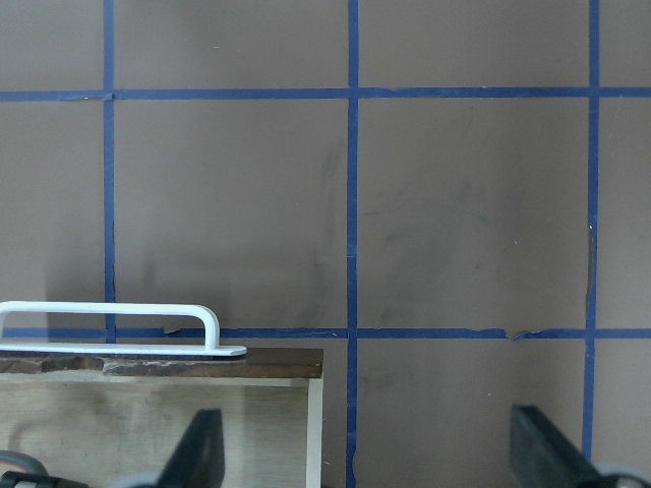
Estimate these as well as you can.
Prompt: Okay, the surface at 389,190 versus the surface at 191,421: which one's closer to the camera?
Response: The surface at 191,421.

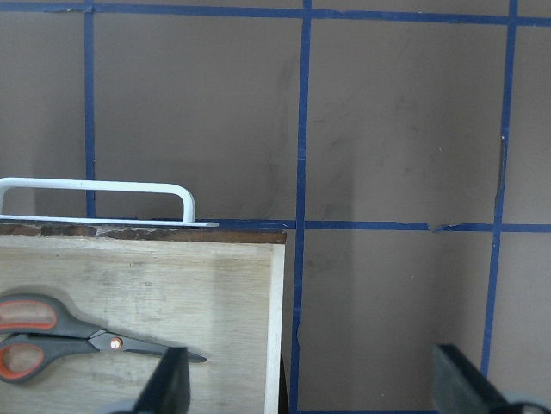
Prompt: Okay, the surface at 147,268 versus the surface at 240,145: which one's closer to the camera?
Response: The surface at 147,268.

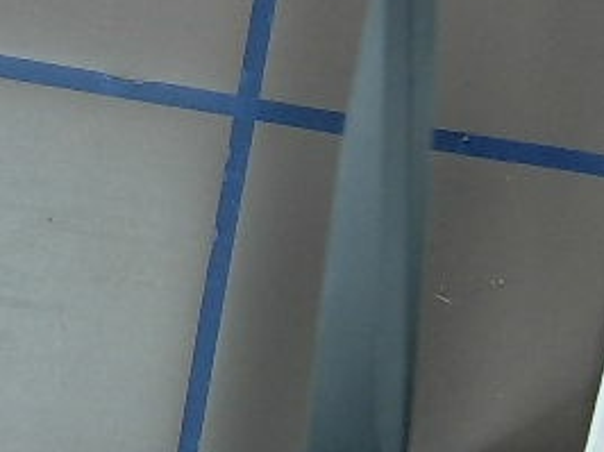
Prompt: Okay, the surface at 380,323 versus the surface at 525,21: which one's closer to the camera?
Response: The surface at 380,323.

